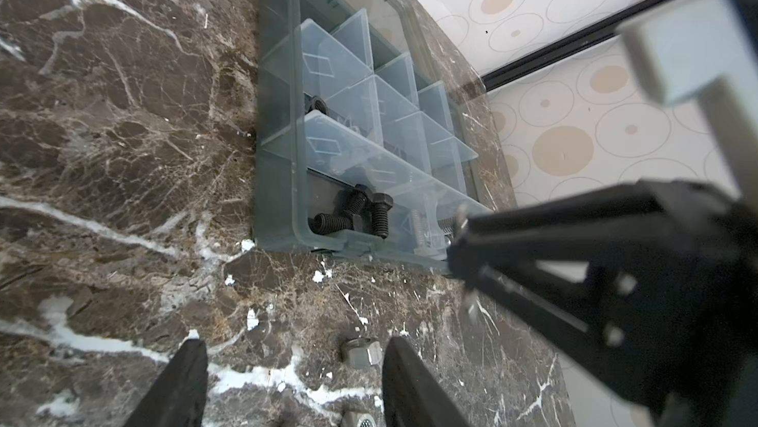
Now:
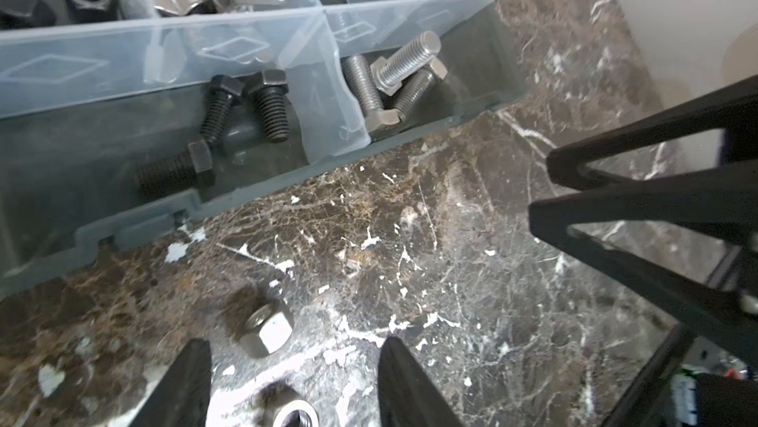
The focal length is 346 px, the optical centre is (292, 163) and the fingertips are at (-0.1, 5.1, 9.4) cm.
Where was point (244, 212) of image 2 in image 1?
[350, 272]
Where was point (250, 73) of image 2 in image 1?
[377, 192]
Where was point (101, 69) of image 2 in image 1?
[335, 155]
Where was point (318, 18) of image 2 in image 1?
[430, 181]
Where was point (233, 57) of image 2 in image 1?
[376, 180]
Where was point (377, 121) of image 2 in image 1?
[425, 251]
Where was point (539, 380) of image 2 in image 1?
out of view
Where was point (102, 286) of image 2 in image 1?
[284, 276]
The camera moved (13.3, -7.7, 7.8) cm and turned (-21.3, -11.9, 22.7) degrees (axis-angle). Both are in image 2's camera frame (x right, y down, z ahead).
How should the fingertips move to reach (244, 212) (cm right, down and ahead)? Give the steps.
Same point in image 1: (350, 272)
Lens distortion: small
With the camera's turn undone = (350, 272) rotated by (21.3, 11.9, -22.7) degrees = (437, 99)
Disparity in x = 437 - 244 = 193 px
Pixels from centre = 437 - 292 = 145 px
Depth = (focal length * move right - pixels from centre * move ahead) / disparity = (346 * 13.3 - 145 * 7.8) / 193 = (4601.8 - 1131) / 193 = 3470.8 / 193 = 18.0 cm
Right of the camera = (x - centre x) * depth / focal length = (244 - 292) * 18.0 / 346 = -2.5 cm
Down from the camera = (y - centre y) * depth / focal length = (212 - 163) * 18.0 / 346 = 2.5 cm
Offset = (right, down, depth) - fingertips = (-2.5, 2.5, 18.0) - (-0.1, 5.1, 9.4) = (-2.4, -2.6, 8.6) cm
If I closed now, would that point be between the fingertips? no
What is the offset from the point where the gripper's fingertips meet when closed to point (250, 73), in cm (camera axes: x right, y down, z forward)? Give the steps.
Same point in image 1: (377, 192)
Lens distortion: small
With the camera's turn undone = (377, 192) rotated by (21.3, 11.9, -22.7) degrees = (443, 3)
Disparity in x = 443 - 250 = 193 px
Pixels from centre = 443 - 292 = 151 px
Depth = (focal length * move right - pixels from centre * move ahead) / disparity = (346 * 13.3 - 151 * 7.8) / 193 = (4601.8 - 1177.8) / 193 = 3424 / 193 = 17.7 cm
Right of the camera ≈ -2.2 cm
Down from the camera ≈ -4.3 cm
Offset = (right, down, depth) - fingertips = (-2.2, -4.3, 17.7) - (-0.1, 5.1, 9.4) = (-2.1, -9.4, 8.3) cm
If I closed now, would that point be between the fingertips? no
